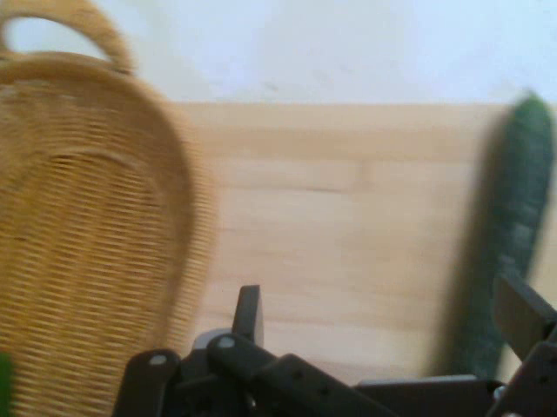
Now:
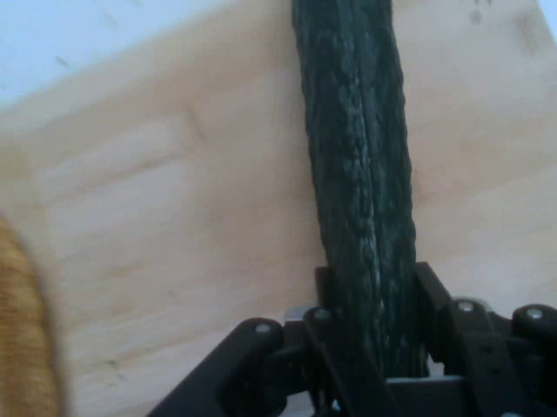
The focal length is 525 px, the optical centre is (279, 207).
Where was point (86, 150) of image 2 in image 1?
[271, 158]
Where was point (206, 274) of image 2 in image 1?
[330, 282]
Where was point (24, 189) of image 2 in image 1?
[213, 166]
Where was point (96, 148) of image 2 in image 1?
[279, 160]
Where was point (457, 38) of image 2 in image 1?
out of view
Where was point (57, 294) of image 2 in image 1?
[210, 252]
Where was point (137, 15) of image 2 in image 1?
[346, 80]
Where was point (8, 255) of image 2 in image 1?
[194, 211]
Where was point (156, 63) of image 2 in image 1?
[347, 120]
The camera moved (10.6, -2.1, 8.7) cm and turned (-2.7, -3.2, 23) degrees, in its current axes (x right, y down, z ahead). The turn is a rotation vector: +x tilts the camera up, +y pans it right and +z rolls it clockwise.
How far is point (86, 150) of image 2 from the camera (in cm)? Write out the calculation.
Same point in image 1: (271, 158)
Lens distortion: small
Corrected for the turn = (271, 158) rotated by (2.7, 3.2, -23) degrees = (276, 135)
Parallax in x = 276 − 86 = 190 px
Pixels from centre = 276 − 279 = -3 px
Depth = (focal length × move right − pixels from centre × move ahead) / parallax = (525 × 10.6 − (-3) × 8.7) / 190 = (5565 − (-26.1)) / 190 = 5591.1 / 190 = 29.4 cm
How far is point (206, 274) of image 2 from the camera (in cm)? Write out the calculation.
Same point in image 1: (330, 282)
Lens distortion: small
Corrected for the turn = (330, 282) rotated by (2.7, 3.2, -23) degrees = (379, 226)
Parallax in x = 379 − 206 = 173 px
Pixels from centre = 379 − 279 = 100 px
Depth = (focal length × move right − pixels from centre × move ahead) / parallax = (525 × 10.6 − 100 × 8.7) / 173 = (5565 − 870) / 173 = 4695 / 173 = 27.1 cm
